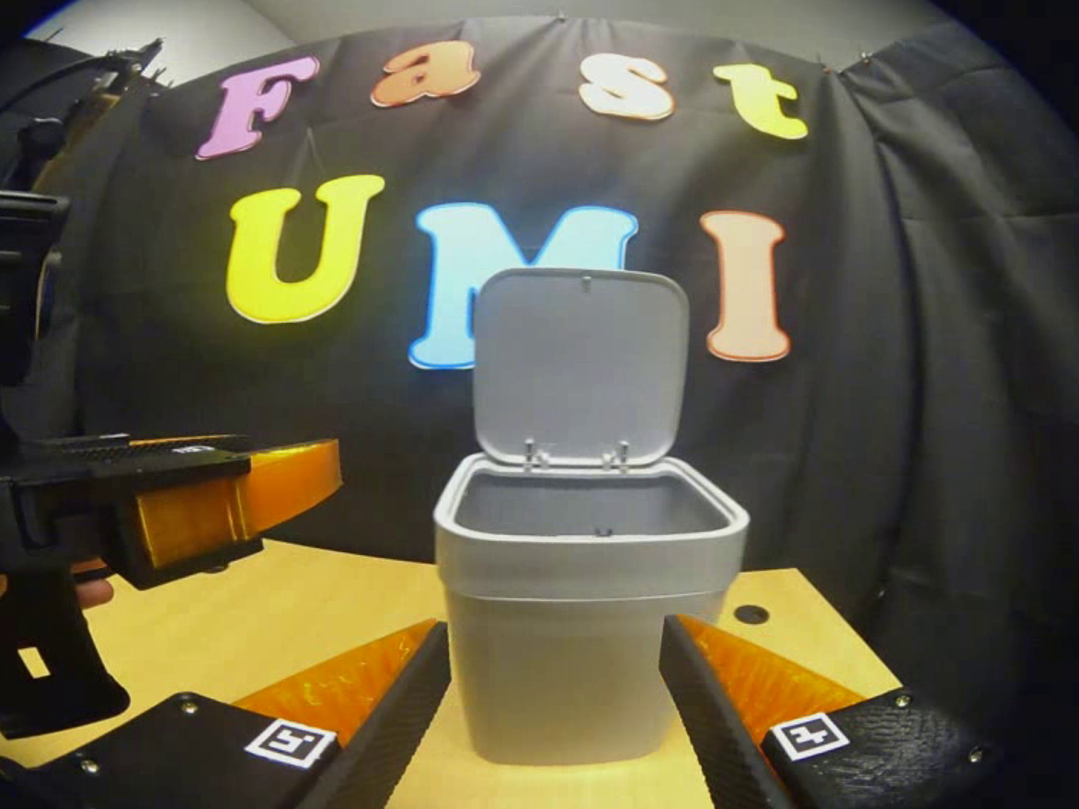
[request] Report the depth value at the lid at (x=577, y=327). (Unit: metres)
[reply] The lid at (x=577, y=327) sits about 0.398 metres away.
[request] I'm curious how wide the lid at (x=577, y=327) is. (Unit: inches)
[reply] Just about 7.8 inches.
